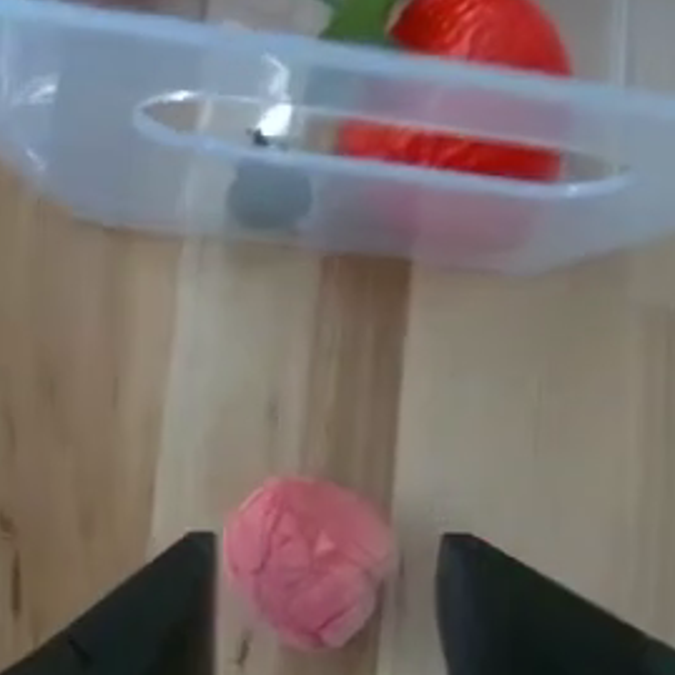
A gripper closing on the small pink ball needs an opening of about 2.8 centimeters.
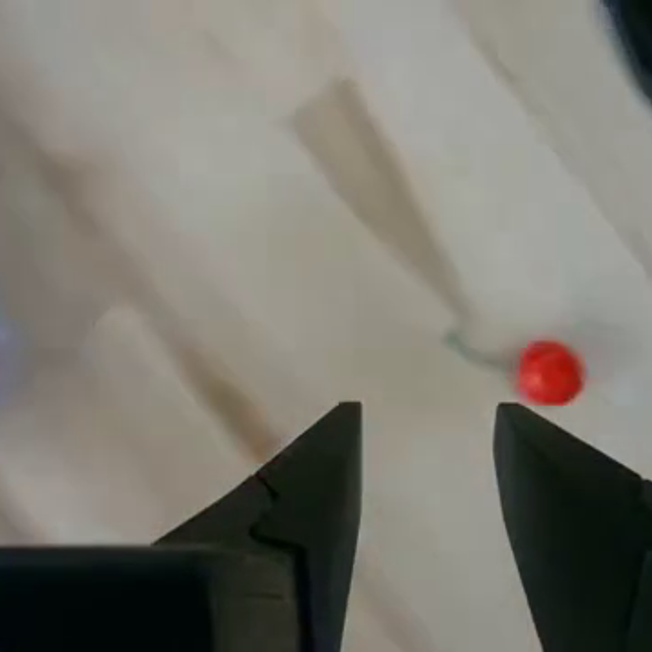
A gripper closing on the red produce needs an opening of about 2.6 centimeters.
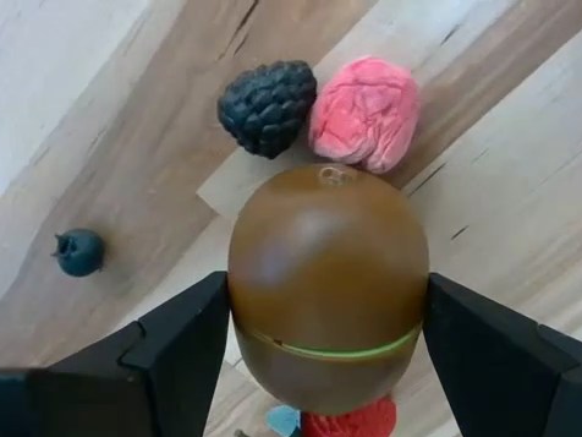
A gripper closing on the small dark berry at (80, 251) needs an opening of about 1.5 centimeters.
